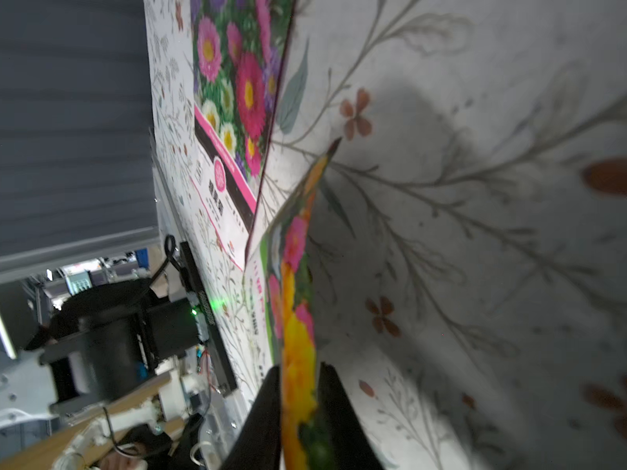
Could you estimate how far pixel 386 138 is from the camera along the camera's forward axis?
2.84 inches

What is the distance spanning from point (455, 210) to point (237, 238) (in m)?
0.149

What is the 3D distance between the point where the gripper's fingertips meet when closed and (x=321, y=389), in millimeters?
17

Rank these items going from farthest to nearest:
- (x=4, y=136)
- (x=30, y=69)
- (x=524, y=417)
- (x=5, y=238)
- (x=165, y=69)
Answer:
(x=5, y=238)
(x=4, y=136)
(x=30, y=69)
(x=165, y=69)
(x=524, y=417)

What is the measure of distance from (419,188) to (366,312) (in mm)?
46

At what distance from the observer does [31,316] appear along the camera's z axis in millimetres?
748

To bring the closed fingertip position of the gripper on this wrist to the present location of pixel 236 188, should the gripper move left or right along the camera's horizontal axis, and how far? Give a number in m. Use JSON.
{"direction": "left", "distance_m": 0.046}

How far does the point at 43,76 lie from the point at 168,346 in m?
0.350

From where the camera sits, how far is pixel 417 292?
7.5 centimetres

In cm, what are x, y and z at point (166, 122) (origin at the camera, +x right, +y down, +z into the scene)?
(-17.2, -12.3, 29.8)

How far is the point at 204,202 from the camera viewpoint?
23.6cm

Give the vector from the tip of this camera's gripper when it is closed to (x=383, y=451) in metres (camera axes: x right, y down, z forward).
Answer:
(0.030, 0.030, 0.010)

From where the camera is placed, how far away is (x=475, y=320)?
6.4 cm

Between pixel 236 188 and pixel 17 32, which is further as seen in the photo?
pixel 17 32

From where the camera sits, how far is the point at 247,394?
26.7cm

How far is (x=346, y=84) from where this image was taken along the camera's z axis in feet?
0.258

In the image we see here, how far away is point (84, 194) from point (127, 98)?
209 mm

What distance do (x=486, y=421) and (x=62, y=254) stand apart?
746 mm

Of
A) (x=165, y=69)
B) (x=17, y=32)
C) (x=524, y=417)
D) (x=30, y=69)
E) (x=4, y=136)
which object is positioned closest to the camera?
(x=524, y=417)

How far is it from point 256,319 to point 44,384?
0.227 m

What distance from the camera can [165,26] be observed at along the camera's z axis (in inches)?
8.61

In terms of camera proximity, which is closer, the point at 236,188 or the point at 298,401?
the point at 298,401

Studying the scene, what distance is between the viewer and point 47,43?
11.47 inches

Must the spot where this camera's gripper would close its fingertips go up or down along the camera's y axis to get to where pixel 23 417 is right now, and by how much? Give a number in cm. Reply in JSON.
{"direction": "down", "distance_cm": 10.9}

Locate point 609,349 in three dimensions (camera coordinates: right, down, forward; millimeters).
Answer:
(50, 18, 47)

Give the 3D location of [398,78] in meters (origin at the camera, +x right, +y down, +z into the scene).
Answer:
(0.021, -0.036, 0.066)

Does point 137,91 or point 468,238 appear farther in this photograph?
point 137,91
